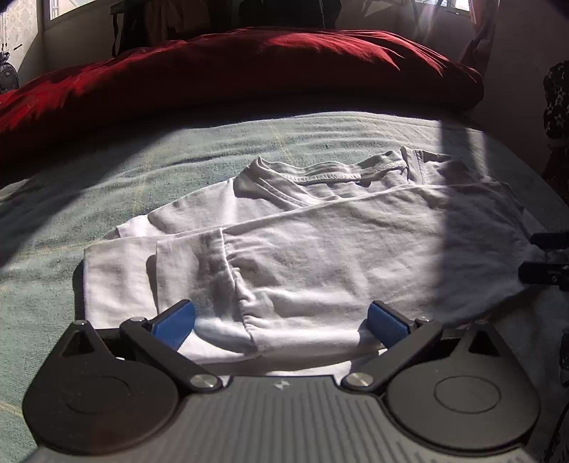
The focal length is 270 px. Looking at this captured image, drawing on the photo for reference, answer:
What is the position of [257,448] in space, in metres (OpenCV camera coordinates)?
(-0.005, 0.039, 0.038)

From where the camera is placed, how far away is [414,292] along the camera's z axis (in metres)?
0.15

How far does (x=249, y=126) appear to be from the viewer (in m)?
0.33

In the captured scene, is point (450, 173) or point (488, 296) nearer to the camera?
point (488, 296)

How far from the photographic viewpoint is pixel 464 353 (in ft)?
0.20

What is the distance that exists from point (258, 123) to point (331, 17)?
1.69m

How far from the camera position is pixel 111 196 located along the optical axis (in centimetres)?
22.8

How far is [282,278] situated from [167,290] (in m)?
0.07

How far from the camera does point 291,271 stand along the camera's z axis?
16.1 centimetres

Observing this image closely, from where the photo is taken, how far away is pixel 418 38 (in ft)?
4.94

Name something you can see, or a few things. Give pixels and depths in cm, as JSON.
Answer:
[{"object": "half-folded white T-shirt", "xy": [320, 242], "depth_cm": 17.8}, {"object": "bed", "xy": [178, 160], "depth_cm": 27.2}]

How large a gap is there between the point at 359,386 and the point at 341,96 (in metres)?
0.50

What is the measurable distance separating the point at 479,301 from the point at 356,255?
9.6 centimetres

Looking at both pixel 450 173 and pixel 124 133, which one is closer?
pixel 450 173

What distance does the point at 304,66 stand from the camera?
0.40 m

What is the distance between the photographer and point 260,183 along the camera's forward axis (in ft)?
0.75

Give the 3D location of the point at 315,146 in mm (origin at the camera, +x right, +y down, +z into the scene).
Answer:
(39, -107, 291)

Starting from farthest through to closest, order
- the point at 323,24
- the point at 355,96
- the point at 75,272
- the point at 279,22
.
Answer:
the point at 279,22 → the point at 323,24 → the point at 355,96 → the point at 75,272
